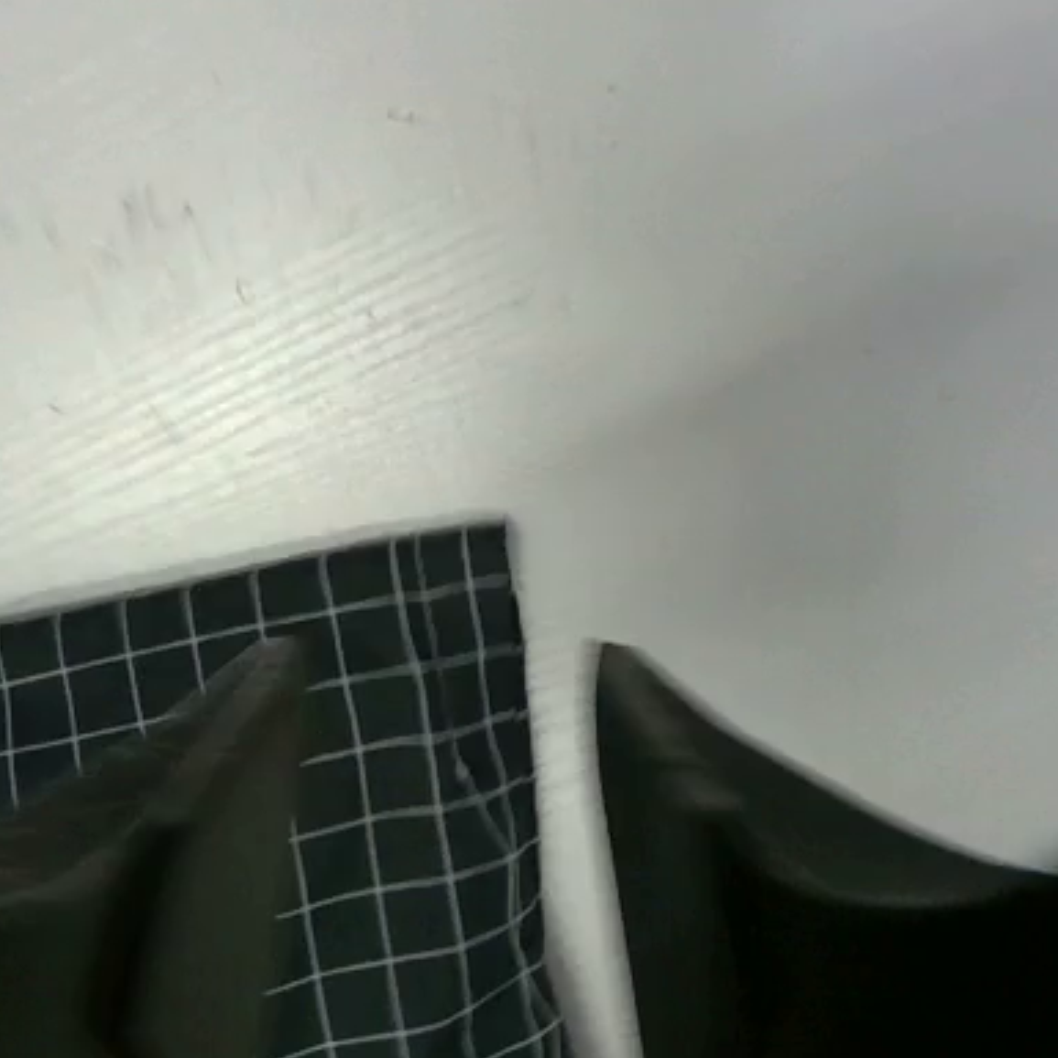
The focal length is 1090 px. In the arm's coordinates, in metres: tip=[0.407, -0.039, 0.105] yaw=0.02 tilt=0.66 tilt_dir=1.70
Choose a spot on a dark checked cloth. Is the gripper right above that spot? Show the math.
Dark checked cloth: at (419, 1051)
Going straight down, the gripper lands at: (490, 511)
Error right in the picture ≈ -0.018 m
Error up in the picture ≈ -0.139 m
Picture right, in the arm's axes = (cos(yaw), sin(yaw)) = (cos(0.02), sin(0.02)) = (1.000, 0.020)
Picture up, in the arm's axes = (-sin(yaw), cos(yaw)) = (-0.020, 1.000)
Move = error right × picture right + error up × picture up = -0.018 × (1.000, 0.020) + (-0.139) × (-0.020, 1.000) = (-0.015, -0.139) m
Target = tip + move = (0.407, -0.039) + (-0.015, -0.139) = (0.392, -0.178) m
Length of the move = √((-0.015)² + (-0.139)²) = 0.140 m
Lined up (within 0.02 m)? 0.140 ≥ 0.02, so no
